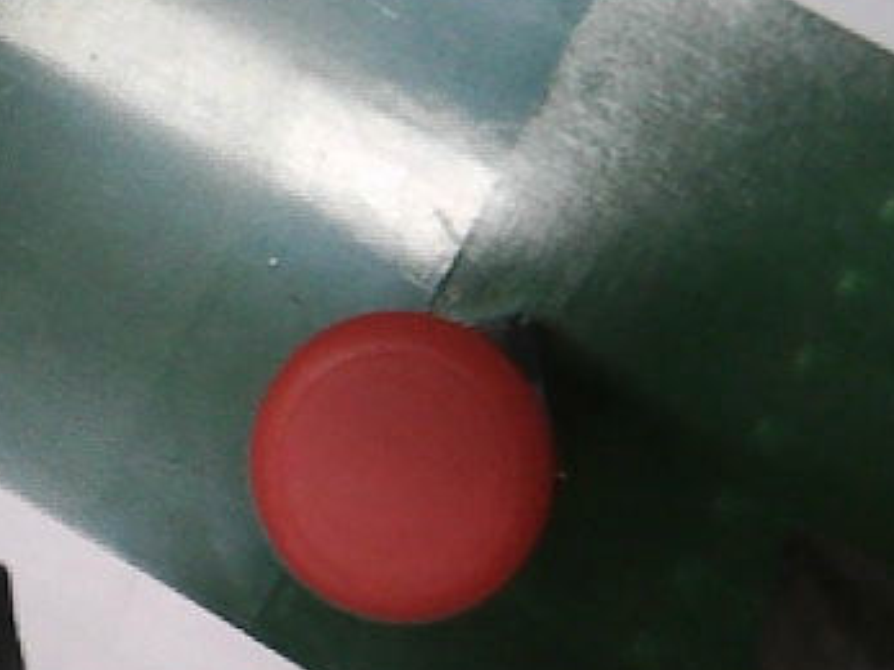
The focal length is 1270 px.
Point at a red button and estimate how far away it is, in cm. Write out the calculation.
Location: (405, 467)
Edge pixels: (404, 315), (404, 622)
Size in pixels = 622 - 315 = 307 px
Physical size: about 2.9 cm
Depth = focal length * physical size / size in pixels = 1270 * 2.9 / 307 = 12.0 cm
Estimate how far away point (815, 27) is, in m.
0.214
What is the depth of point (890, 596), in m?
0.100
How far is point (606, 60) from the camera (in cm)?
21.9
